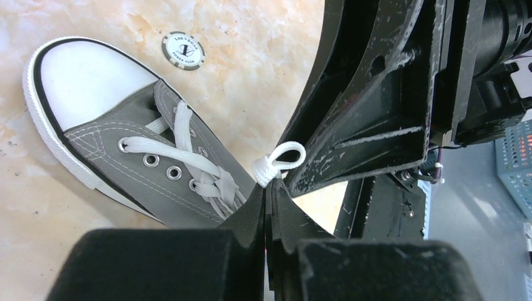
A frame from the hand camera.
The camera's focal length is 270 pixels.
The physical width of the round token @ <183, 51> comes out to 0.040 meters.
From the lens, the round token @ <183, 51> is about 0.251 meters away.
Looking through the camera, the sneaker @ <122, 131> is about 0.159 meters away.
